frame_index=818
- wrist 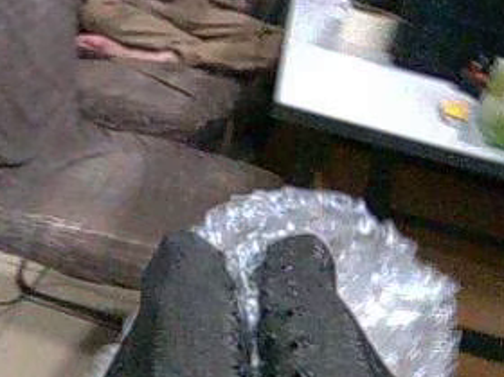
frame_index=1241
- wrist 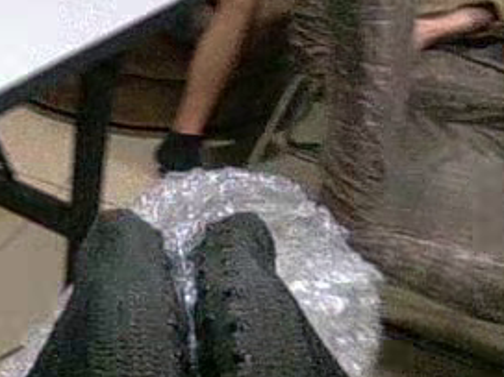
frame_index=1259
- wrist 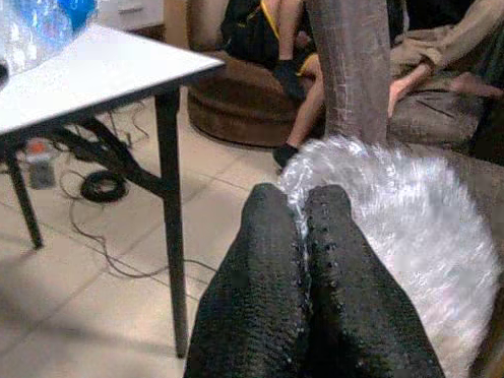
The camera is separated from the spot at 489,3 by 110.3 centimeters.
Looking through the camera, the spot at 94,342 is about 98.8 centimeters away.
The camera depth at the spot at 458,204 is 12.0 centimeters.
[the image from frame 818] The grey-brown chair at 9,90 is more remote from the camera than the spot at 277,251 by 88.2 centimeters.
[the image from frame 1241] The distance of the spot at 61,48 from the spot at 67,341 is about 42.2 centimeters.
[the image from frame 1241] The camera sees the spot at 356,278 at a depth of 12.6 centimeters.
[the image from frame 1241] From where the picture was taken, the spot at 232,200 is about 11.3 centimeters away.
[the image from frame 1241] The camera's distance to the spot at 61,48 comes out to 46.3 centimeters.
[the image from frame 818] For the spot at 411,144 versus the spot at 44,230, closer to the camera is the spot at 411,144.
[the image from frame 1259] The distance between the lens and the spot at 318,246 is 7.3 centimeters.
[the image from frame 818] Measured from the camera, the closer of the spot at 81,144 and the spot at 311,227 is the spot at 311,227.
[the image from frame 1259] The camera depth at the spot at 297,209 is 9.2 centimeters.
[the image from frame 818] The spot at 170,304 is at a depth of 7.6 centimeters.
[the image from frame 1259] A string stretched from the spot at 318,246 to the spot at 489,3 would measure 132.9 centimeters.
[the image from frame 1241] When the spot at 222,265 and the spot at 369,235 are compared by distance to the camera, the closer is the spot at 222,265.
